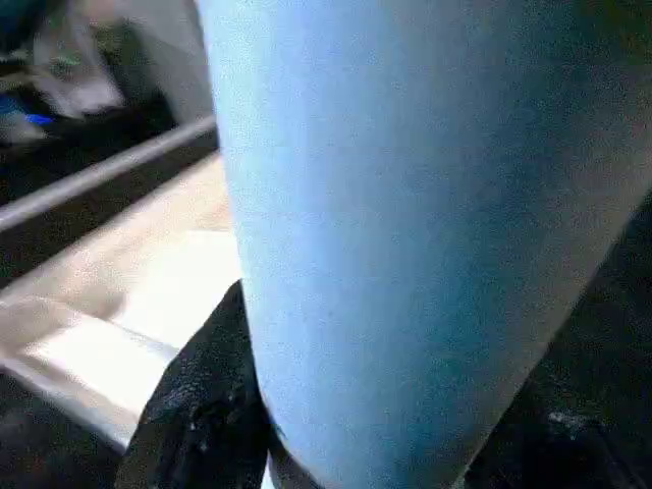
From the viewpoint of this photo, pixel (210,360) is 3 in away.
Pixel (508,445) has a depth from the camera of 3 in.
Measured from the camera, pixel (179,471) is 2 in away.
